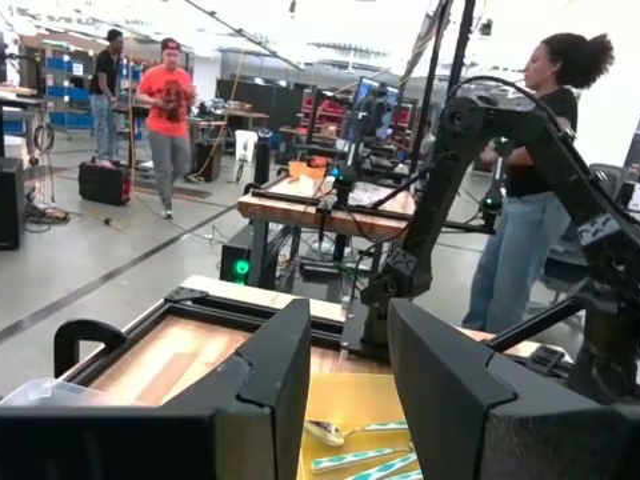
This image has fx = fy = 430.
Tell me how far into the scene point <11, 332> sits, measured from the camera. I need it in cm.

Maybe 214.2 cm.

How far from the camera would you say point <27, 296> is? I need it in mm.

The depth is 2515 mm.

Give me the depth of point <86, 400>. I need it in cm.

45.6 cm or so.

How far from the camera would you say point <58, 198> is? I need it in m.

It's about 4.527 m away.

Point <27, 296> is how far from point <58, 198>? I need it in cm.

My estimate is 240.0 cm.

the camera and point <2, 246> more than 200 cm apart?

yep

